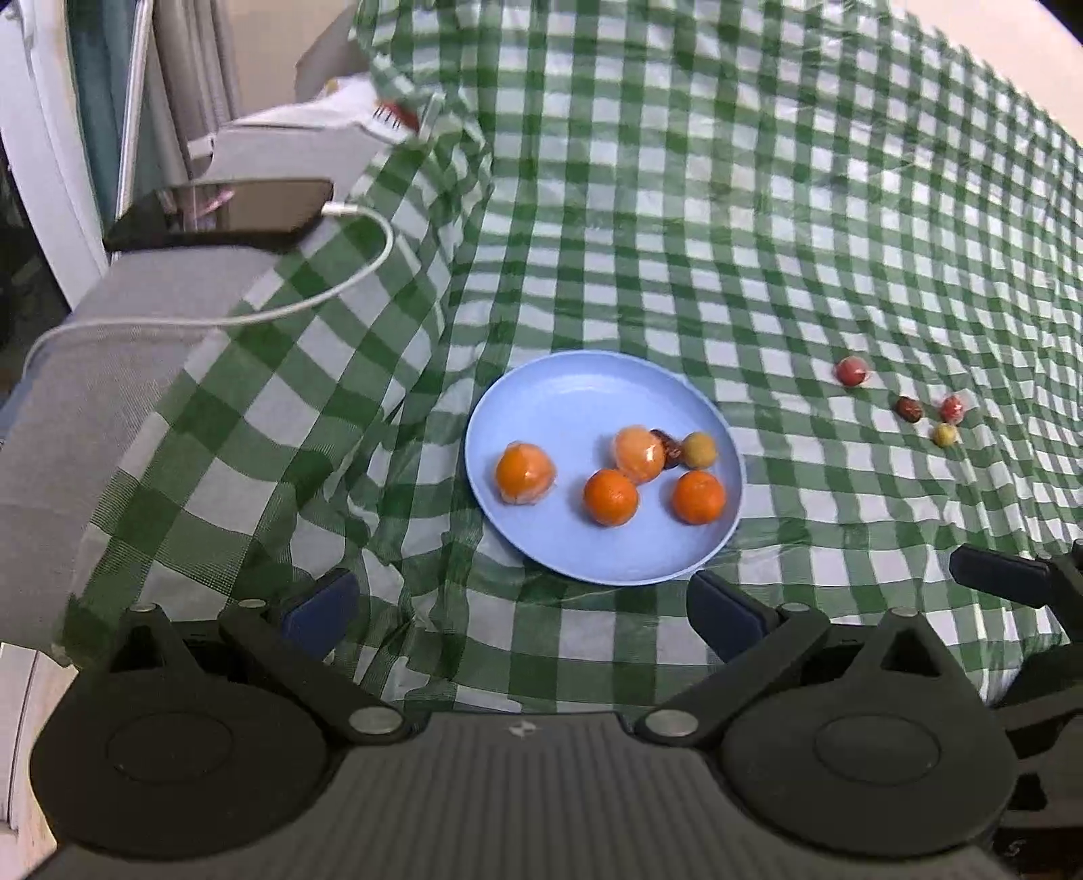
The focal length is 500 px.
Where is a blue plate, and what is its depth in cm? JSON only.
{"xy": [576, 400], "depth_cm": 39.1}
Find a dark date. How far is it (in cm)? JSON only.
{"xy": [909, 408], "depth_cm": 41.4}
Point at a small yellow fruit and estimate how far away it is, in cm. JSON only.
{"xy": [699, 451], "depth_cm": 35.4}
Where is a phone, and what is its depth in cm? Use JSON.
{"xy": [224, 214], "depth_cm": 25.4}
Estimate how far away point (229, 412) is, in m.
0.20
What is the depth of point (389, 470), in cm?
34.6
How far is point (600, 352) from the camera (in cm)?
40.1
